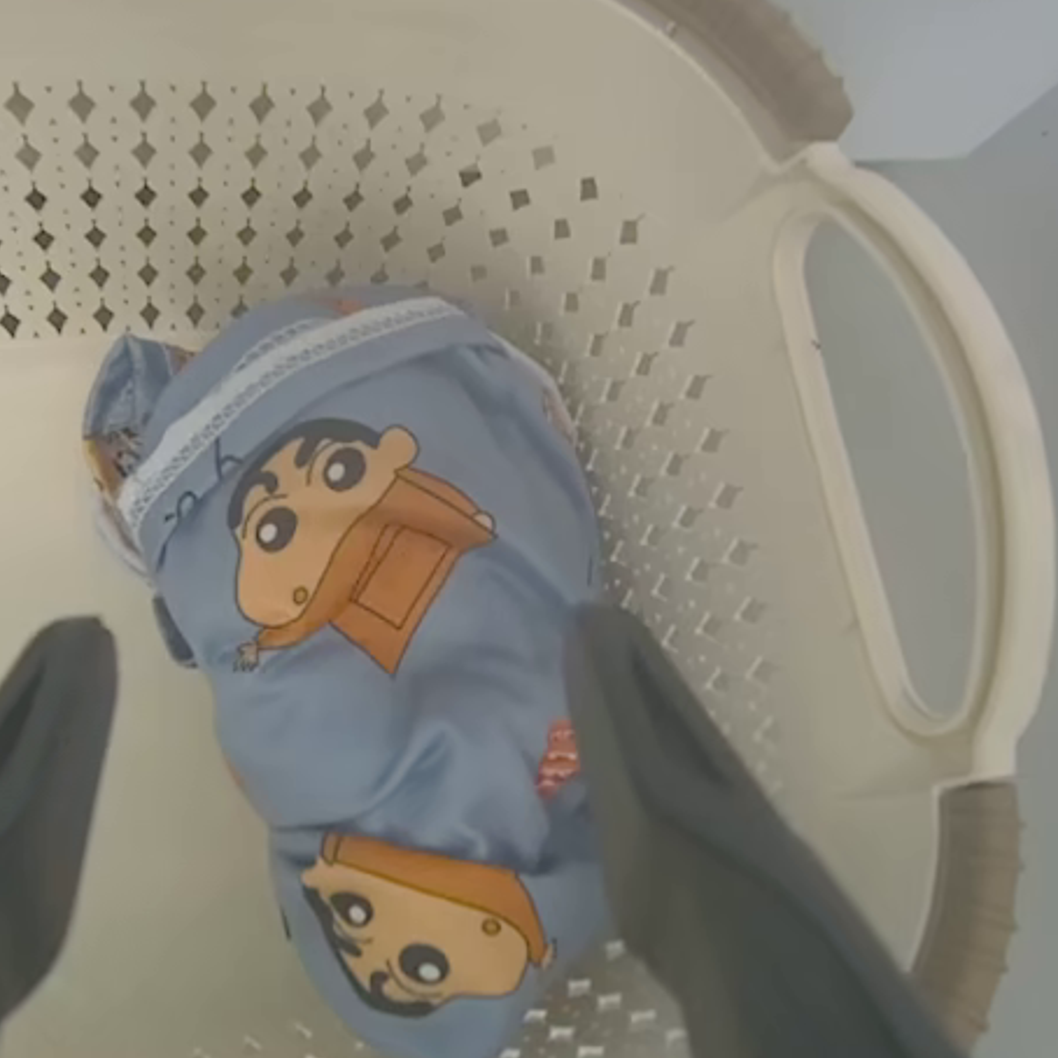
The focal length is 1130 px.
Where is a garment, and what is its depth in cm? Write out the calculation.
Pixel: (374, 676)
Endpoints: (261, 307), (561, 970)
Size in the image = √((561 − 261)² + (970 − 307)²) = 728 px
Physical size ≈ 13.7 cm
Distance from the camera = focal length × physical size / size in the image = 1130 × 13.7 / 728 = 21.3 cm
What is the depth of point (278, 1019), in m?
0.248
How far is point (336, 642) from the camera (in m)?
0.212
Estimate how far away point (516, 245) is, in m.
0.270
